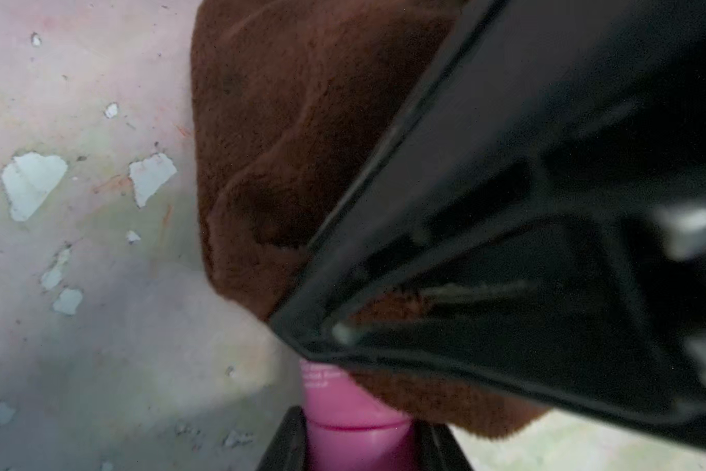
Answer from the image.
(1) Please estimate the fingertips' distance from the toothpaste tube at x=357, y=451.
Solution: 0.6 in
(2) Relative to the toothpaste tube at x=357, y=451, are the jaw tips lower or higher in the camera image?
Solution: higher
